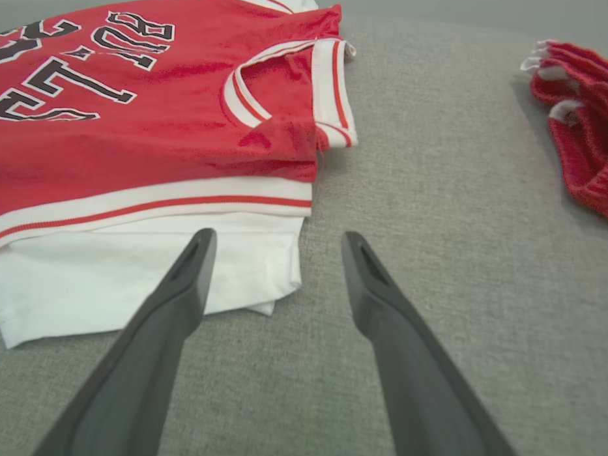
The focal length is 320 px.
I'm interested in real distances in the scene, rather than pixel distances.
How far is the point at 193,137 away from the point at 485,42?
0.284 metres

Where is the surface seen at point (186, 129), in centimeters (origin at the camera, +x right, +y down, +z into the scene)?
(-6.7, -5.7, 17.8)

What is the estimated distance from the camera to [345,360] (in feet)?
0.416

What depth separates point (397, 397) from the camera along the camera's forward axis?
6.9 centimetres

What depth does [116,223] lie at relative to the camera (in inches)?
5.83

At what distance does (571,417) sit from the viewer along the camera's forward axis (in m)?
0.122

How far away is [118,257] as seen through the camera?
14.0 cm

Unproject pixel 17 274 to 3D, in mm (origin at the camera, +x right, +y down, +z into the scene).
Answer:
(-128, 21, 133)

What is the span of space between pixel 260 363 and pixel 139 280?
6.5 centimetres

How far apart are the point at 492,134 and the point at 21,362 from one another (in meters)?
0.271

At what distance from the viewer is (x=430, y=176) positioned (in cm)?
17.8

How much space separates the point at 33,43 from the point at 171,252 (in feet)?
0.654

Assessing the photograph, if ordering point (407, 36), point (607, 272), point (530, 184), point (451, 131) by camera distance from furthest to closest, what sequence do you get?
1. point (407, 36)
2. point (451, 131)
3. point (530, 184)
4. point (607, 272)

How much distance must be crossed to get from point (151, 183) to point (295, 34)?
18.0cm

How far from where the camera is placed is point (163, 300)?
7.6 centimetres

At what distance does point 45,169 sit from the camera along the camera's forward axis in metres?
0.150

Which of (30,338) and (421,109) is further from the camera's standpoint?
(421,109)

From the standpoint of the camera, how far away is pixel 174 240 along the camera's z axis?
14.3 centimetres

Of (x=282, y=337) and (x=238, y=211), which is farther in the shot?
(x=238, y=211)

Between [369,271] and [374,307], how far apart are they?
13mm

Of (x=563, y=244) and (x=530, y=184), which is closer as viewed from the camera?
(x=563, y=244)

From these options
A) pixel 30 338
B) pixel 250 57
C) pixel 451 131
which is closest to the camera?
pixel 30 338

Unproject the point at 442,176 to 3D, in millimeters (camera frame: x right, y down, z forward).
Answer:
(75, -29, 180)
